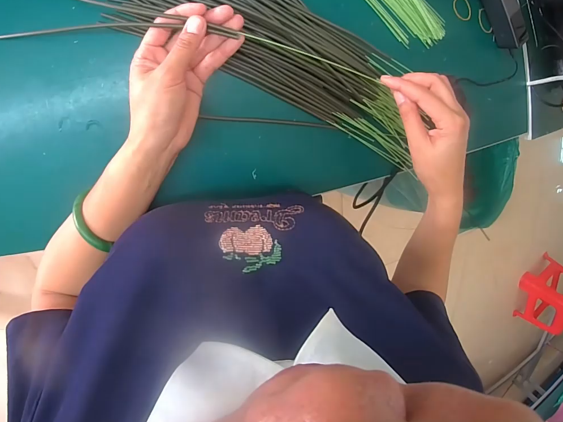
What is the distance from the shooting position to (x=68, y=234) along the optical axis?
0.31 metres

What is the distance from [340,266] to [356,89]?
214 mm

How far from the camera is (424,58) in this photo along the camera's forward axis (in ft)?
1.40

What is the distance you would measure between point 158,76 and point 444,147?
27.6 centimetres

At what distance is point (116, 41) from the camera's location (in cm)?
31.0

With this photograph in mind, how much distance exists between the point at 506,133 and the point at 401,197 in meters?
0.30

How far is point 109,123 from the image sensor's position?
0.33 meters

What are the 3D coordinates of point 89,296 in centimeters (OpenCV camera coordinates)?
(-14.1, 7.0, 23.0)

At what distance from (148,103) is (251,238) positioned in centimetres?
14.4

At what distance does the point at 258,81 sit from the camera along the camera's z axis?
372 mm

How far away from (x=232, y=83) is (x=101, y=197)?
192mm

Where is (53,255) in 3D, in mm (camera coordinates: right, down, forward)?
(-234, 54, 306)

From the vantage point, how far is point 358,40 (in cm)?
37.2

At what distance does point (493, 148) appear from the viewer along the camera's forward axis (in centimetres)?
73.8

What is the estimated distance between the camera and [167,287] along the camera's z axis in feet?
0.77

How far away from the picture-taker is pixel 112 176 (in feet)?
0.96

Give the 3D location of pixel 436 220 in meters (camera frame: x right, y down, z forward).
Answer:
(0.175, 0.015, 0.362)
